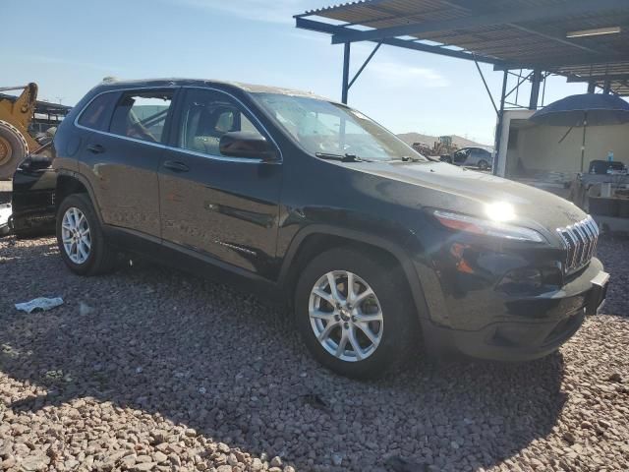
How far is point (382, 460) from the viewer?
8.23ft

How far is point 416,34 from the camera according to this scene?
42.4 feet

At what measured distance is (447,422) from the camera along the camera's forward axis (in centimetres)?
287

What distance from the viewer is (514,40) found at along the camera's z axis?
14.1 meters

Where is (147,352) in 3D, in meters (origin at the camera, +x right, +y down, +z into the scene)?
(-1.10, 0.77, 3.48)

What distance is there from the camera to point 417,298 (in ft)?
9.48

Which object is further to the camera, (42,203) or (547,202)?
(42,203)

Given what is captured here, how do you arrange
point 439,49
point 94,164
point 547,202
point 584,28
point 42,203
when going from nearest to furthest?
point 547,202 → point 94,164 → point 42,203 → point 584,28 → point 439,49

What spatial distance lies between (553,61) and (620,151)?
12.3ft

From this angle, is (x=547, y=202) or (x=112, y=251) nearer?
(x=547, y=202)

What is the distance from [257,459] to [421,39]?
13.3 m

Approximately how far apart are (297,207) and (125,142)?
6.47ft

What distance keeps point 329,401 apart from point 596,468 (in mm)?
1362

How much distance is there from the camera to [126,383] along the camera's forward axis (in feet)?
10.0

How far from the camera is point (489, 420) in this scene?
9.53ft

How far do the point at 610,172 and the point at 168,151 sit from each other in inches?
440

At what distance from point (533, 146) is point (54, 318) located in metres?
18.2

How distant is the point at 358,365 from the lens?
3.12 metres

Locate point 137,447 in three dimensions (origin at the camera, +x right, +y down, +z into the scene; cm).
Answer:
(-83, 99, 247)

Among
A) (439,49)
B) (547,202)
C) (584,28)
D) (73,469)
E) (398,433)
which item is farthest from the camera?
(439,49)

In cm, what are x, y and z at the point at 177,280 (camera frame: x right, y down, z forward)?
(-129, 42, 495)

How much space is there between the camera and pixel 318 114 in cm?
408

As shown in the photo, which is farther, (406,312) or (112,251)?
(112,251)
